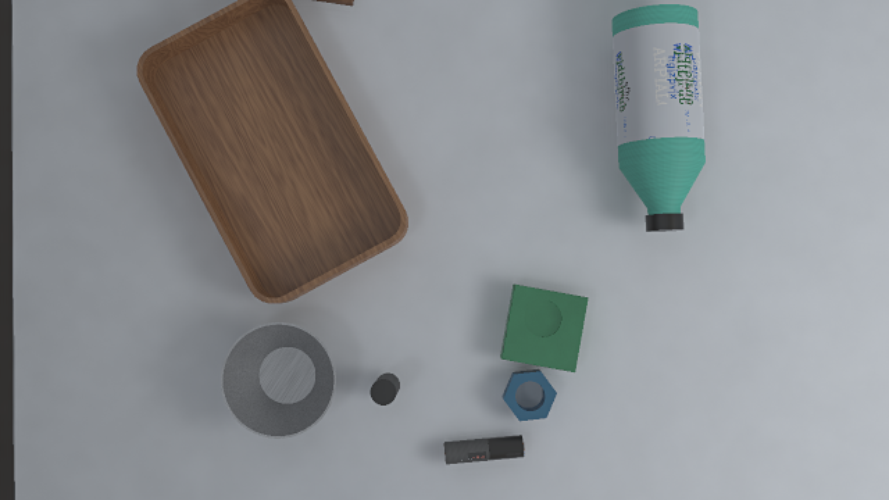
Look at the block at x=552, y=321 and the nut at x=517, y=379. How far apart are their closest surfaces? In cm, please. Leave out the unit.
0.4

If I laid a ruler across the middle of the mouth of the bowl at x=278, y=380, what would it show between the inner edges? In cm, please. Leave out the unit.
8.9

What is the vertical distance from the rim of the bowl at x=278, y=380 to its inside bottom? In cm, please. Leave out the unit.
4.0

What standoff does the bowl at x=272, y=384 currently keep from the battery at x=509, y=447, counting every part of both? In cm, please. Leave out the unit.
10.1

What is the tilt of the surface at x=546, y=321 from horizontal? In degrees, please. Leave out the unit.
0

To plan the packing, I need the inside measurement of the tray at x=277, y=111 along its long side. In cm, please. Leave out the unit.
22.6

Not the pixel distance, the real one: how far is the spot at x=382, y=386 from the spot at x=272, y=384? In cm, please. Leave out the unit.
10.8

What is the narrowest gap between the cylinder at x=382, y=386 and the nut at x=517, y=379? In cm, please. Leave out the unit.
8.6

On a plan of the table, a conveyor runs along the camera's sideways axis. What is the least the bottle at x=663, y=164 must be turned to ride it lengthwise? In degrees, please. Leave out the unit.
88

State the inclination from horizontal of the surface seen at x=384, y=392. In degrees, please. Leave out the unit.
0

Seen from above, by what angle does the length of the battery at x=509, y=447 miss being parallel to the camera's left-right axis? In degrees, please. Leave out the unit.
5

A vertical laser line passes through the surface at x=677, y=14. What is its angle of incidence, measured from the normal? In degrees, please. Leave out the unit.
18

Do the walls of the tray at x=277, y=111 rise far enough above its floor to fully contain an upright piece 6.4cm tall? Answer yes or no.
no

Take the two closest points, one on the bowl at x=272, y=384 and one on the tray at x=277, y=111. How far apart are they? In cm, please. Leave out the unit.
1.6

